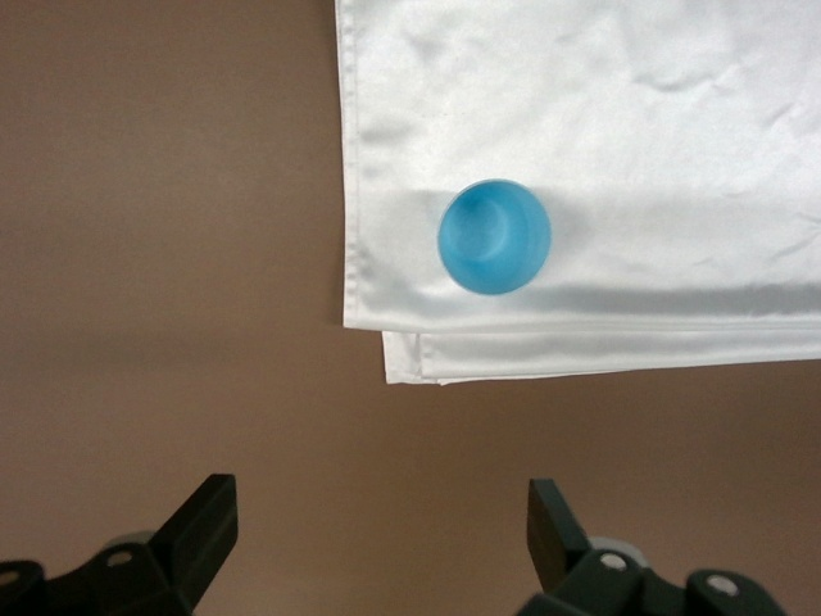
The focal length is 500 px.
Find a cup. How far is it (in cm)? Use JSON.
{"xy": [494, 238], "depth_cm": 39.4}
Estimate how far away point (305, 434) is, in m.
0.45
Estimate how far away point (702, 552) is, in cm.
48.7
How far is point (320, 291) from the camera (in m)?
0.42
